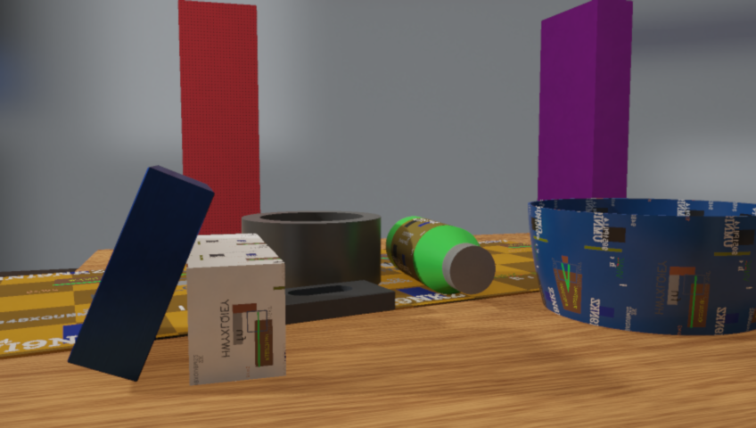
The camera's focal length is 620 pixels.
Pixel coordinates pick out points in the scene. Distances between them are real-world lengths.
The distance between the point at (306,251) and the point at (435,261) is 9 centimeters.
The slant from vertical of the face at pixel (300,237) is 0°.
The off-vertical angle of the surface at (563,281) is 11°.
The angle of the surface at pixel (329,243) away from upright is 0°.
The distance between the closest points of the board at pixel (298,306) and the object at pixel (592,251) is 9 centimeters.
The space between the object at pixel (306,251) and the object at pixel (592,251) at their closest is 11 centimeters.
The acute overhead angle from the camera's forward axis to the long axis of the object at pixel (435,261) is 15°.
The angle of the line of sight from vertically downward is 85°.
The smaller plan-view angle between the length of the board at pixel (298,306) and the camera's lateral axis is 29°.
